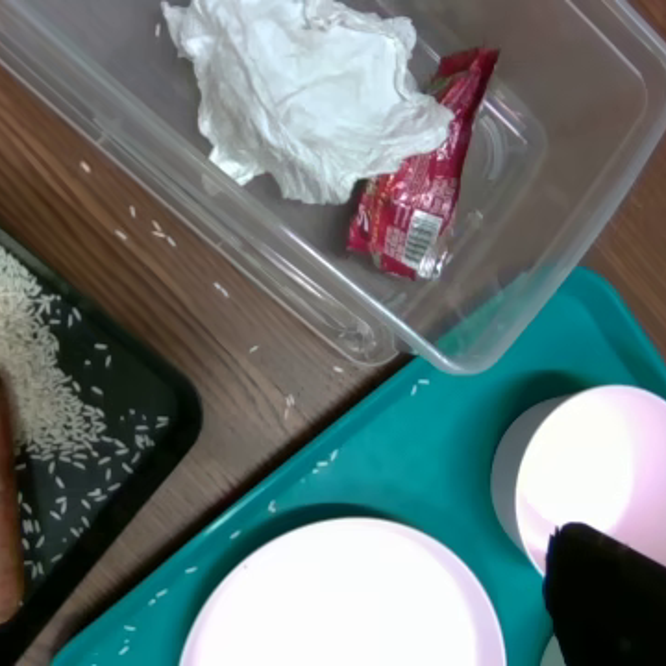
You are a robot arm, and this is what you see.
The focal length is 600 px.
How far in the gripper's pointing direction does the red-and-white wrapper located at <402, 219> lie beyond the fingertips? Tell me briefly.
26 centimeters more.
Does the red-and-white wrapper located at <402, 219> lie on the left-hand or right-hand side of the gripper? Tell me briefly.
That's right.
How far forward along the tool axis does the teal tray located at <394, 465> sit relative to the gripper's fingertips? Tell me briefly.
21 centimeters along the approach axis.
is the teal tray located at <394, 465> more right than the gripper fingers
yes
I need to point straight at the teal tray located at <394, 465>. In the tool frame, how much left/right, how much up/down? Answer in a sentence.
The gripper should go 8 centimeters to the right and 15 centimeters down.
